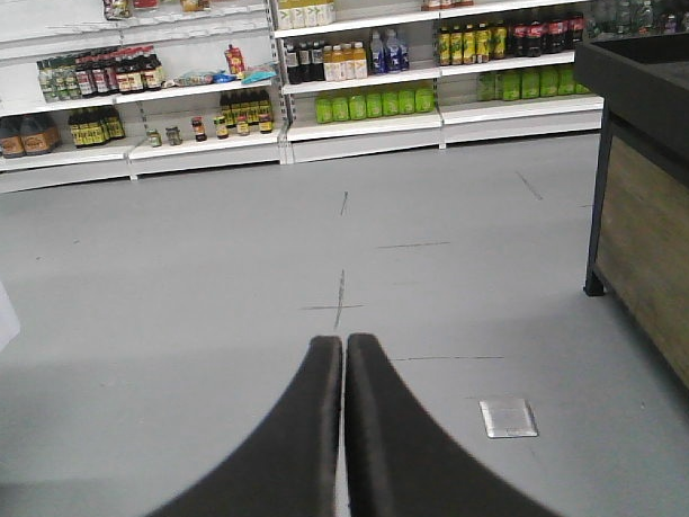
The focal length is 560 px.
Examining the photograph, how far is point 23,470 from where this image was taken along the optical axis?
4.551 feet

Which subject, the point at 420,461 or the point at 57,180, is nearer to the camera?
the point at 420,461

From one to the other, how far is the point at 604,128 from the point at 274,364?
113.8 cm

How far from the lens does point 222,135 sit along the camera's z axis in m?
3.344

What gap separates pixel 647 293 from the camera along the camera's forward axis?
1.379m

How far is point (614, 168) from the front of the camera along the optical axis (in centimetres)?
150.8

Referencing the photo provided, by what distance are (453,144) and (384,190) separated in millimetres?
734

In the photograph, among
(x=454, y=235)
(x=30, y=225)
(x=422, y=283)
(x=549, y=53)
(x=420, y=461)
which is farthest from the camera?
(x=549, y=53)

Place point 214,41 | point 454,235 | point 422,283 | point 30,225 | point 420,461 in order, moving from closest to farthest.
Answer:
point 420,461, point 422,283, point 454,235, point 30,225, point 214,41

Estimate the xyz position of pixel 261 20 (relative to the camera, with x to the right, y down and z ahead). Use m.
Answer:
(-0.500, -1.435, 3.326)

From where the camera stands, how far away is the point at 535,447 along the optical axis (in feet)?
4.212

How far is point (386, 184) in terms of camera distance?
2.819 m

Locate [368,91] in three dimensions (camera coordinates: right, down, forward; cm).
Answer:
(14.2, -99.5, 329.7)

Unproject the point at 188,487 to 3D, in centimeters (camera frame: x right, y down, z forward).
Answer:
(-35.2, 51.5, 128.8)

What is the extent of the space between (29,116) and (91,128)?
0.370m

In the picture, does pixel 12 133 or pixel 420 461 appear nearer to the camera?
pixel 420 461

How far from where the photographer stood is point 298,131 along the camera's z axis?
3345mm

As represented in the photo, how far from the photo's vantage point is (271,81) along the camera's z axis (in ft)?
10.400

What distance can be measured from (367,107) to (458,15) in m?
0.715

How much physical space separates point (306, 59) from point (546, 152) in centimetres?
143.6

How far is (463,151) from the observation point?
3.138 meters

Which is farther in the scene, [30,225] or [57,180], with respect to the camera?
[57,180]

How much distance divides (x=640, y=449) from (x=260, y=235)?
1.643 metres
